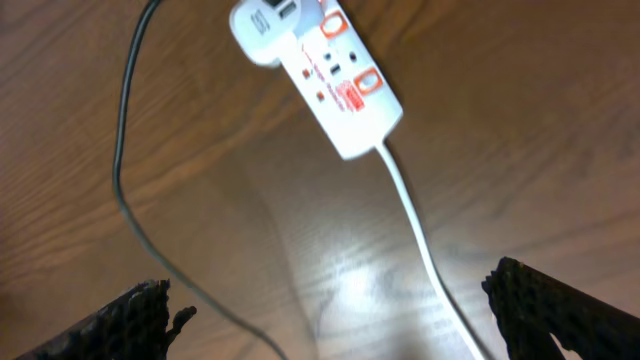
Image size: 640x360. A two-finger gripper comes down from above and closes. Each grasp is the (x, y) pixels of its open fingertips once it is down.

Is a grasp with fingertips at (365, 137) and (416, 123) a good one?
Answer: No

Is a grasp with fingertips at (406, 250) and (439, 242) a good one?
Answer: Yes

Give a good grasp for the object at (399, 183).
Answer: [[406, 244], [436, 233]]

